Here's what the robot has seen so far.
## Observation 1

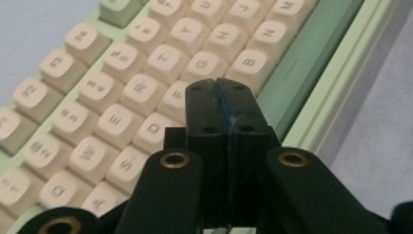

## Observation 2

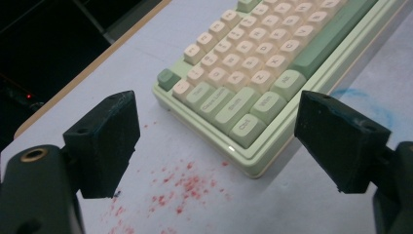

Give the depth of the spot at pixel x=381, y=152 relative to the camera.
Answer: Roughly 72 mm
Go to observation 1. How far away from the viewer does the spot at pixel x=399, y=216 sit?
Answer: Roughly 63 mm
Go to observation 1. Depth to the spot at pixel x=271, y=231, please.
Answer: Roughly 82 mm
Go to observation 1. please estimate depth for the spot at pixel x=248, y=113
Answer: Roughly 96 mm
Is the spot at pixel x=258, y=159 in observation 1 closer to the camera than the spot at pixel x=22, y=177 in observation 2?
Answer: No
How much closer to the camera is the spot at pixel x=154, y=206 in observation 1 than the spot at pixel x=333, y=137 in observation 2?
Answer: 21 mm
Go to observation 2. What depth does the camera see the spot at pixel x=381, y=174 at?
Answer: Roughly 70 mm
